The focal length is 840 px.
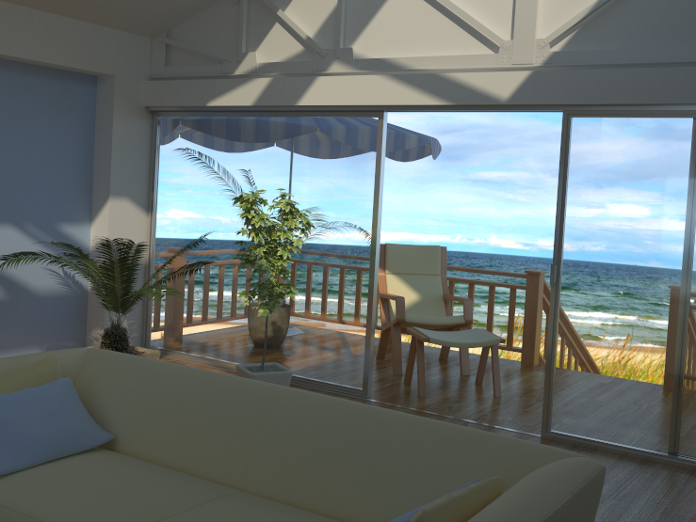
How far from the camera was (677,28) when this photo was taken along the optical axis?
14.9ft

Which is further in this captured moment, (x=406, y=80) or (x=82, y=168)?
(x=82, y=168)

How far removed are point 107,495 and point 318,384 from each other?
3200 mm

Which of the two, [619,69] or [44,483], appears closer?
[44,483]

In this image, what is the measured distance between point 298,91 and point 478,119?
6288 millimetres

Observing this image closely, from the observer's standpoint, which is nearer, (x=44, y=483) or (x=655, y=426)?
(x=44, y=483)

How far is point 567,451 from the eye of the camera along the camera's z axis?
2.62 m

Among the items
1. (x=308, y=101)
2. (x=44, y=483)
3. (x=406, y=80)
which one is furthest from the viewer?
(x=308, y=101)

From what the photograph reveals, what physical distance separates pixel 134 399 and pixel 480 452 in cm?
149

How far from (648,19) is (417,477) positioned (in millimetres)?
3186

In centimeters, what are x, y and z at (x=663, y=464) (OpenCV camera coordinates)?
(176, 113, 465)

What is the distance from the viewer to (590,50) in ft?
15.6

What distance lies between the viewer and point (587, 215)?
15.9ft

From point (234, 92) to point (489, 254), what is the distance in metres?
6.40

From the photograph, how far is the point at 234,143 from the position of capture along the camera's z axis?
20.9 ft

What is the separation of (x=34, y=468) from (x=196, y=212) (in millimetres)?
3729

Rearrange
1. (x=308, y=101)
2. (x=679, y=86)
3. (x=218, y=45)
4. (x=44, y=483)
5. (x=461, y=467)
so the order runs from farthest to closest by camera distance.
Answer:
1. (x=218, y=45)
2. (x=308, y=101)
3. (x=679, y=86)
4. (x=44, y=483)
5. (x=461, y=467)

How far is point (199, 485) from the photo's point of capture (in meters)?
3.03

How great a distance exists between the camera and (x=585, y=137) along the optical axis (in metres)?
4.83

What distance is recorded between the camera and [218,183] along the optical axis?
6.48 meters

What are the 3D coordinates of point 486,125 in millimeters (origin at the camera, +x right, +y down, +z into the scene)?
(1959, -1919, 11691)

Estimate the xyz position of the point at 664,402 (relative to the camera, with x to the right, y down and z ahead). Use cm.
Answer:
(177, 79, 465)

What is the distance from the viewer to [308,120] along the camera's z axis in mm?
5987
